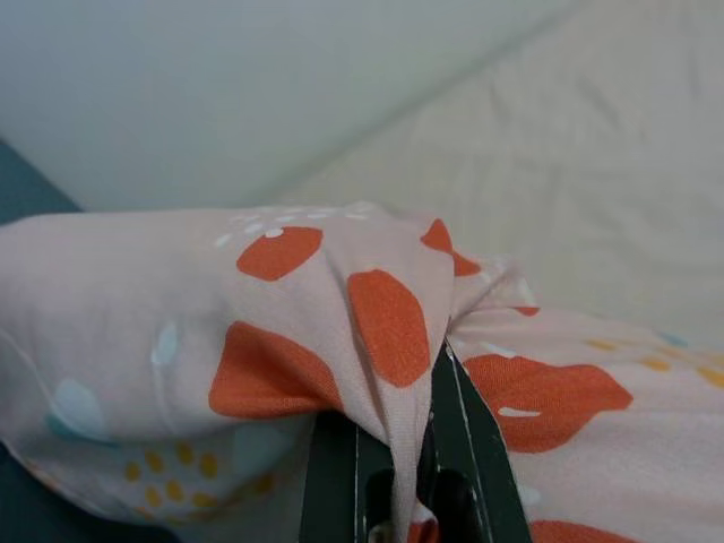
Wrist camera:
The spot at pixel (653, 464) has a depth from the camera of 3.5in.
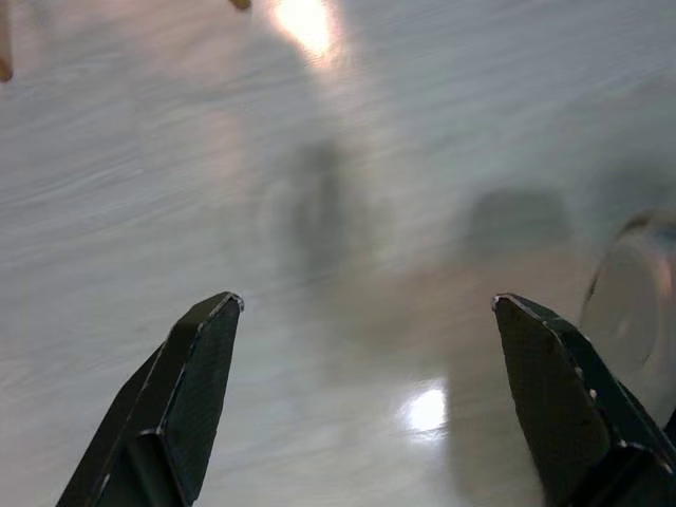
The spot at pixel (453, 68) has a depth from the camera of 19.2in.
